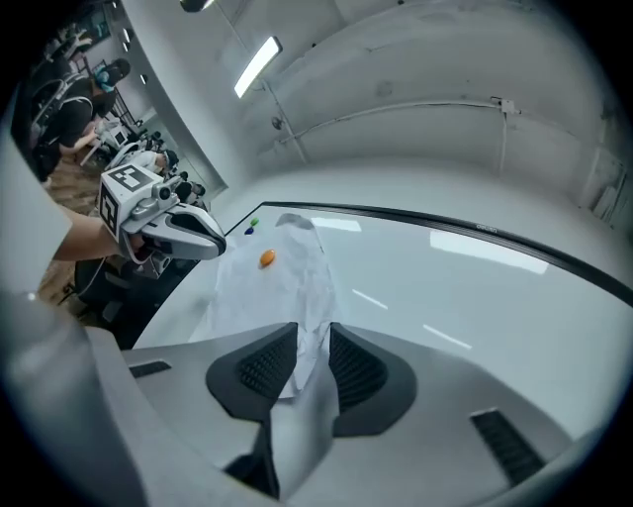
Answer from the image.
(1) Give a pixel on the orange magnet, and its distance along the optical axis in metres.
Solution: (267,257), 0.233 m
